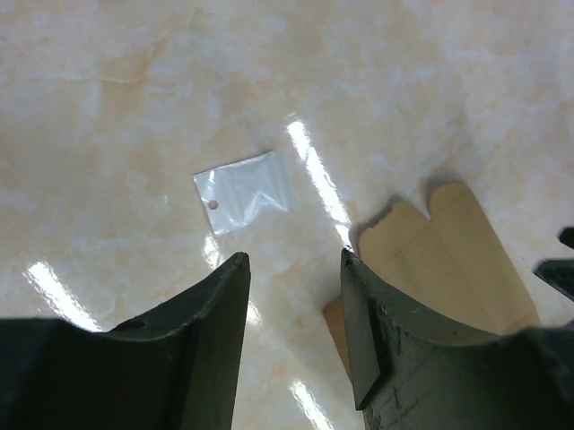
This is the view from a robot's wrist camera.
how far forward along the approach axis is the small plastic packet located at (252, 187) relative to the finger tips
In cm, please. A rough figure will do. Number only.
12
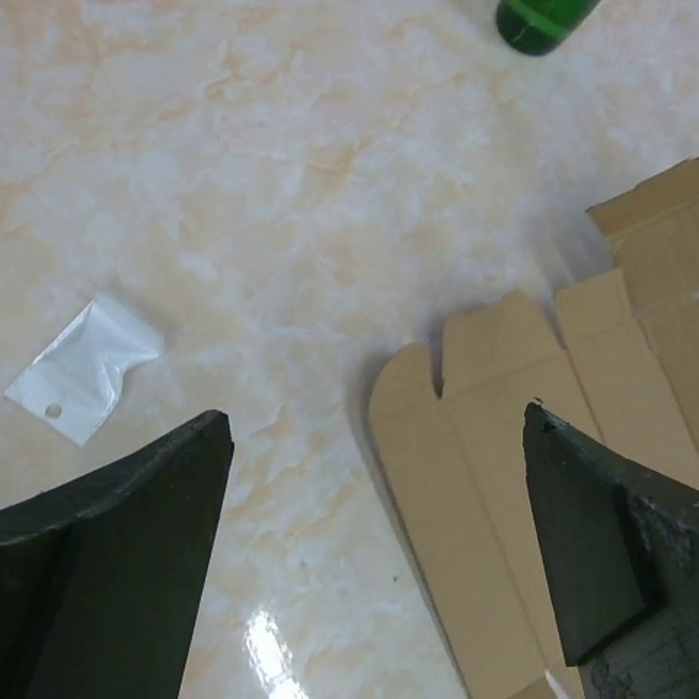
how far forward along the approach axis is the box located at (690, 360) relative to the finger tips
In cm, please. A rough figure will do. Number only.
15
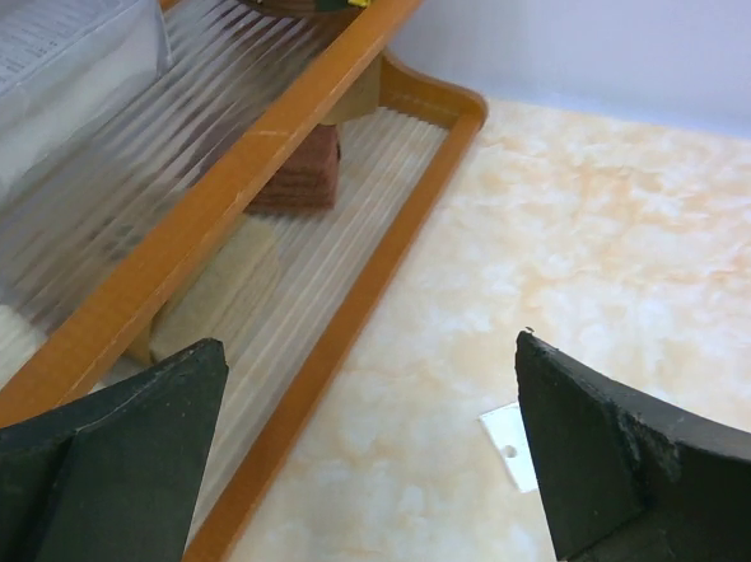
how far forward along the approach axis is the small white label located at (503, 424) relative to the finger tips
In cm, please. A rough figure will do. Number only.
5
